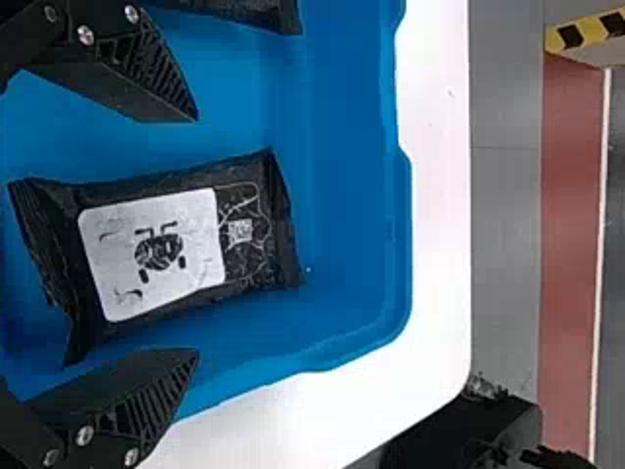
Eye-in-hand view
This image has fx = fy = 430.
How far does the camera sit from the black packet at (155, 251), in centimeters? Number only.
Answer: 22
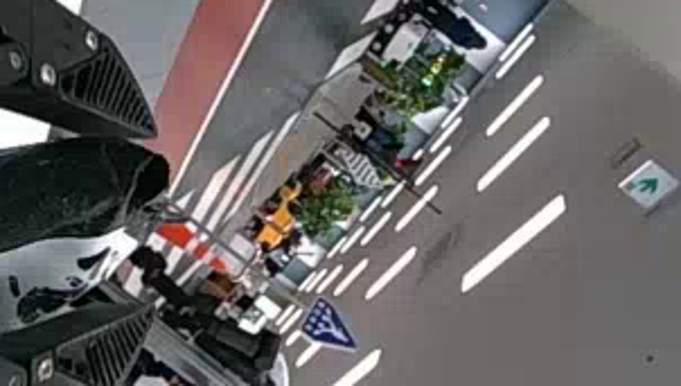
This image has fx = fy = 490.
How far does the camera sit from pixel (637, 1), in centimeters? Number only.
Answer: 184
